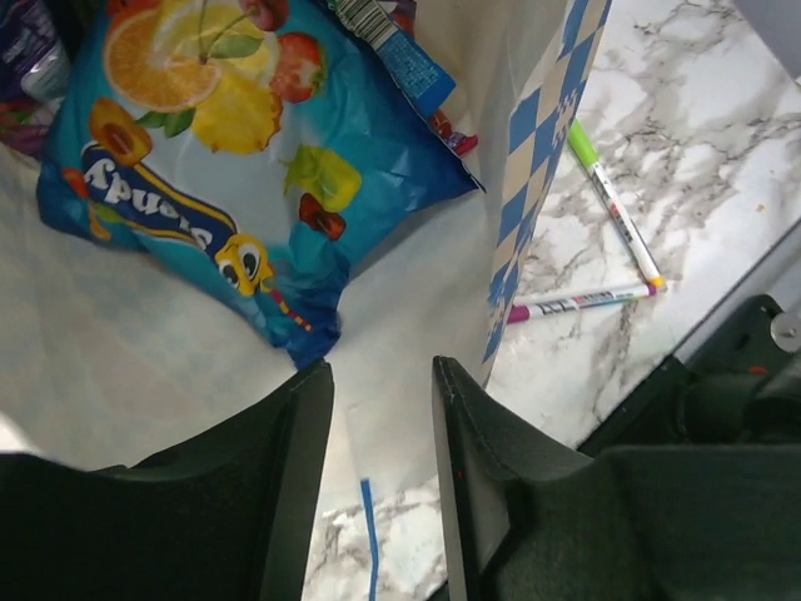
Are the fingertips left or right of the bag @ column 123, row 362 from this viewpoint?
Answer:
right
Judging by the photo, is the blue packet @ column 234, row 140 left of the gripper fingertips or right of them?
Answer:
left
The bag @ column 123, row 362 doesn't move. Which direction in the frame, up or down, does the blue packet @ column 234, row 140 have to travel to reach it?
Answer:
down
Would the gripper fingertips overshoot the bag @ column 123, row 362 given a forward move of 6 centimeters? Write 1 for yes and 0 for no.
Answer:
0
